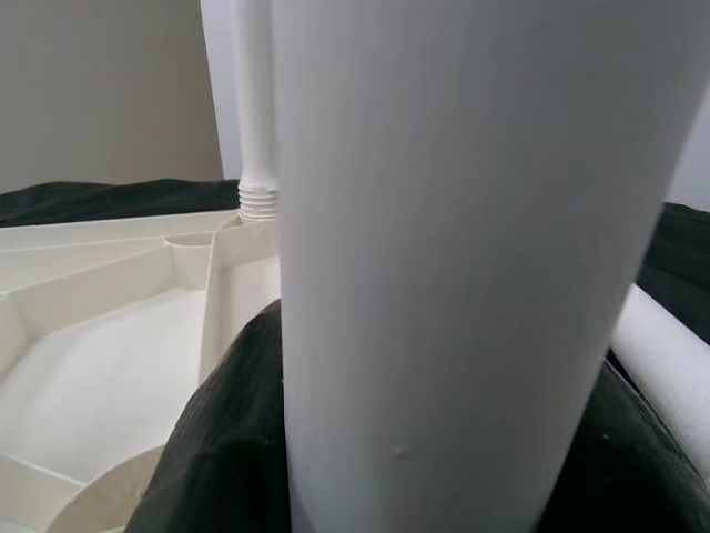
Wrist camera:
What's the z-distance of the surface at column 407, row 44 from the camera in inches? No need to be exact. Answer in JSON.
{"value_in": 2}
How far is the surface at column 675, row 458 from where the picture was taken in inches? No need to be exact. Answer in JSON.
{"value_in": 2}
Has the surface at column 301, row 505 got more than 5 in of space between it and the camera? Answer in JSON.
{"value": false}
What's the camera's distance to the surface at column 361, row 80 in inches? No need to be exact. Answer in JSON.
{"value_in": 2}
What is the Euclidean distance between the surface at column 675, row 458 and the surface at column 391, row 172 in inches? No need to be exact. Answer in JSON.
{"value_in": 2}
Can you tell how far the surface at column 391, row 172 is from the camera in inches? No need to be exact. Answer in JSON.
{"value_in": 2}
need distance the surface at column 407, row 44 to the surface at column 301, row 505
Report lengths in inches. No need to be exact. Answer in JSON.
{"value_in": 2}
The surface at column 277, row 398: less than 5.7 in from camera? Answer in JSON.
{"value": true}
